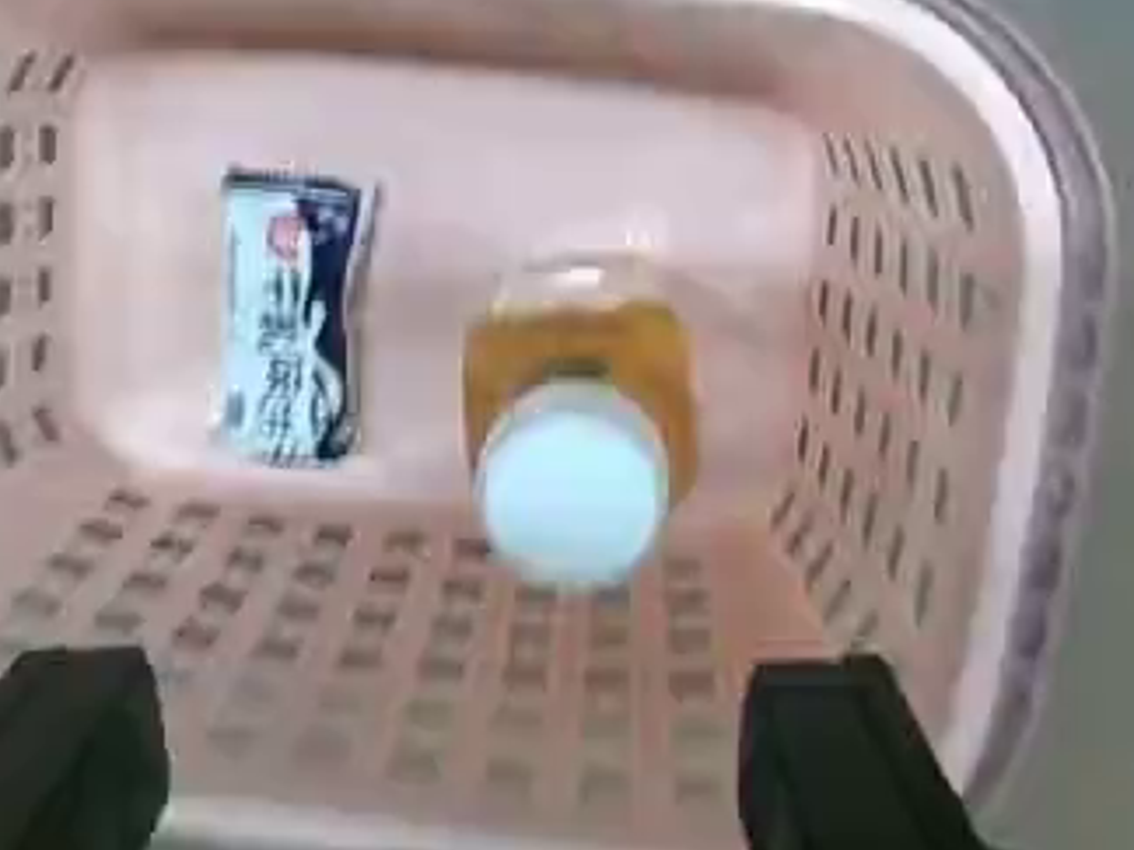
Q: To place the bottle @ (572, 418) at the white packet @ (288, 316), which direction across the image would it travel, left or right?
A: Left
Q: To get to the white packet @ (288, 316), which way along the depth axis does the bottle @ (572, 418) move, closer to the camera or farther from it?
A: Farther
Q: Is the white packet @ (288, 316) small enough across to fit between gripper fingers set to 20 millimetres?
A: No
